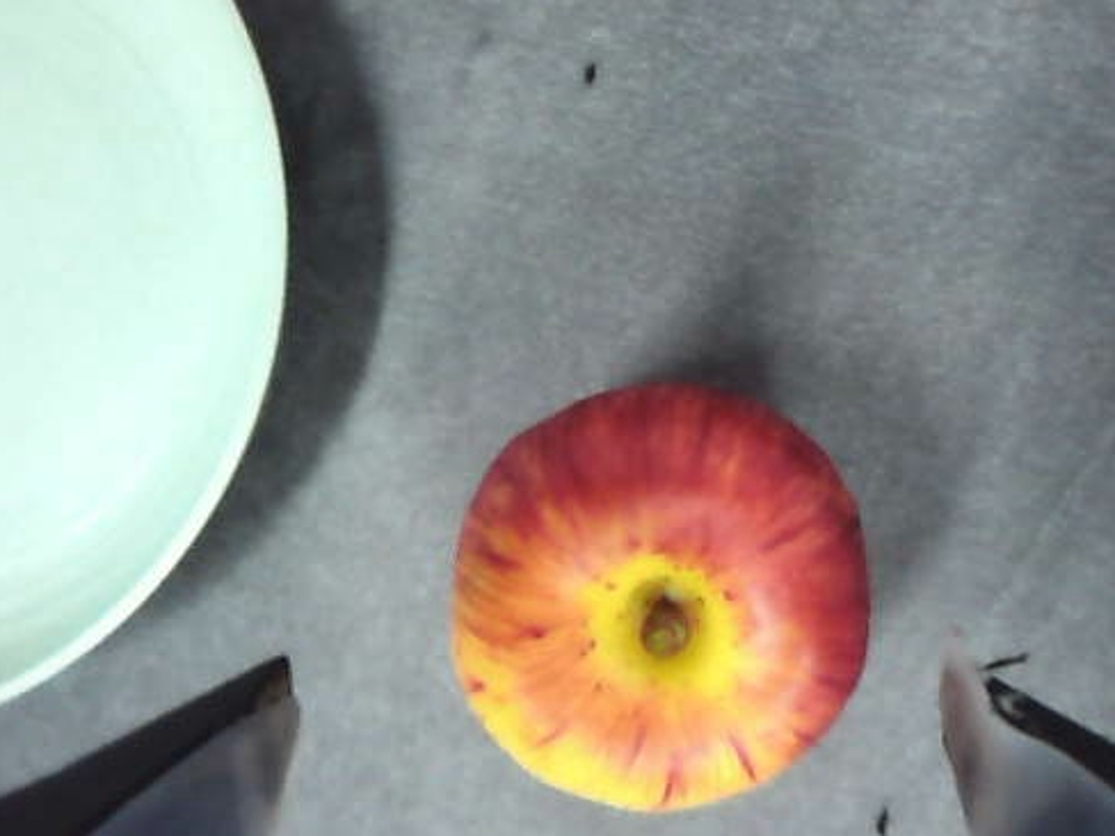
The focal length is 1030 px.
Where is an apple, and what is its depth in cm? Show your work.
Pixel: (663, 588)
Edge pixels: (661, 384), (661, 809)
Size in pixels = 809 - 384 = 425 px
Physical size ≈ 6.6 cm
Depth = focal length × physical size / size in pixels = 1030 × 6.6 / 425 = 16.0 cm
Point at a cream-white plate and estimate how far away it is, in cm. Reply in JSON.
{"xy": [85, 188], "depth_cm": 22.7}
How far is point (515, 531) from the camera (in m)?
0.157
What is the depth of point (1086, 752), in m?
0.105
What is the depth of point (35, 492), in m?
0.227
